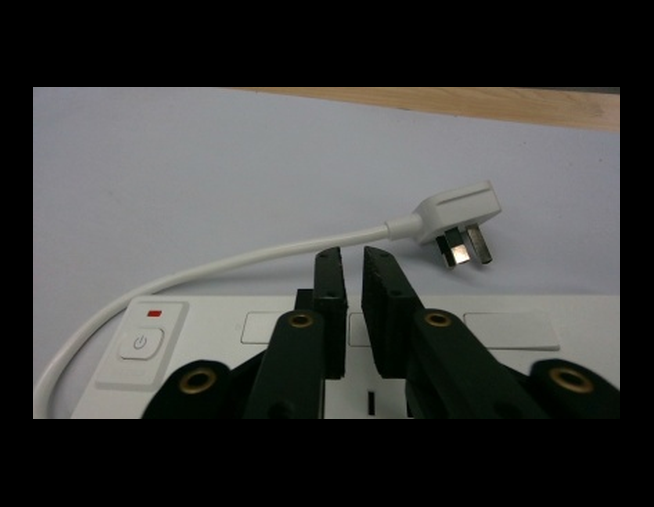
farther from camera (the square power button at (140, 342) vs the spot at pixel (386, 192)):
The spot at pixel (386, 192).
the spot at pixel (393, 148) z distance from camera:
0.223 m.
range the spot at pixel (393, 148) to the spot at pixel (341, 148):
0.040 m.
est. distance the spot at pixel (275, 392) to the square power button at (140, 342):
0.104 m.
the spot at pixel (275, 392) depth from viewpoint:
0.051 m.
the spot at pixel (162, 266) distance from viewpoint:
0.186 m.
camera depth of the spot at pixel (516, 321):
0.111 m.
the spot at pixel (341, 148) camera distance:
0.232 m.
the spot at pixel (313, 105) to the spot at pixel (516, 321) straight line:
0.246 m.
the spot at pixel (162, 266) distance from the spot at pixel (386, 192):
0.149 m.
